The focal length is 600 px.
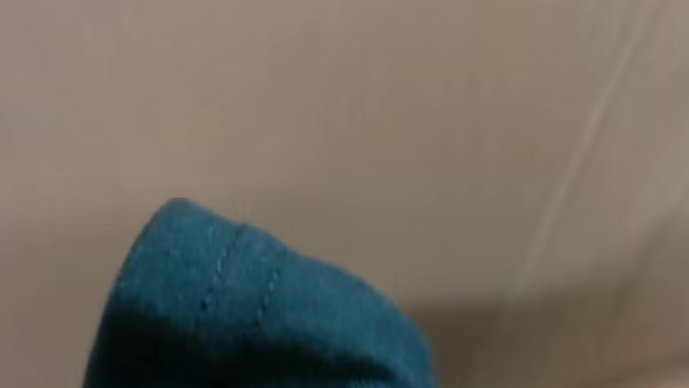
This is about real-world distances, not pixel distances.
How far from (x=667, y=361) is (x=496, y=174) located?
0.511 m

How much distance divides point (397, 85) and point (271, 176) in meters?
0.079

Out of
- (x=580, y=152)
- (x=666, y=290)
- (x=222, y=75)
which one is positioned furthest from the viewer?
(x=666, y=290)

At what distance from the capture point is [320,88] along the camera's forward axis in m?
0.279

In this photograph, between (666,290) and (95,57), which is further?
(666,290)

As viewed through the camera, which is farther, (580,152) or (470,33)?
(580,152)

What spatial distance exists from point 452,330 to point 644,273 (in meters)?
0.188

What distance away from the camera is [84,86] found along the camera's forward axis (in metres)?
0.253

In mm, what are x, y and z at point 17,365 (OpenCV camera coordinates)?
(-192, 102, 364)

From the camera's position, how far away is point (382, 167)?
323 mm

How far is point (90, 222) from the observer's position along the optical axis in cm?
30.2

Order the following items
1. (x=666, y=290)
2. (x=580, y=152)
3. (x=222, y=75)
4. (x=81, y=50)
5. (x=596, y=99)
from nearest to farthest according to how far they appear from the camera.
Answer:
(x=81, y=50) < (x=222, y=75) < (x=596, y=99) < (x=580, y=152) < (x=666, y=290)

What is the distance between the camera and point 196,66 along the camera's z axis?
257 millimetres

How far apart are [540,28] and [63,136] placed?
222mm

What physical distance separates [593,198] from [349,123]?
0.202 m

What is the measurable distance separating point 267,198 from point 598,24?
7.53 inches

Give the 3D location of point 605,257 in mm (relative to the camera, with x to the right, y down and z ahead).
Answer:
(213, 51, 461)

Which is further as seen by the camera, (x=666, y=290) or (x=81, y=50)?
(x=666, y=290)

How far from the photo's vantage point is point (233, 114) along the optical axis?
0.912 ft

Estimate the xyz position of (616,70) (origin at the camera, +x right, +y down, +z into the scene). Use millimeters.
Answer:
(150, -68, 319)

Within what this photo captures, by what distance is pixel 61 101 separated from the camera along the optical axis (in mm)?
255

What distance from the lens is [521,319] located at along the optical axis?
0.494 m

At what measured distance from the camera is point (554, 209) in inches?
15.51
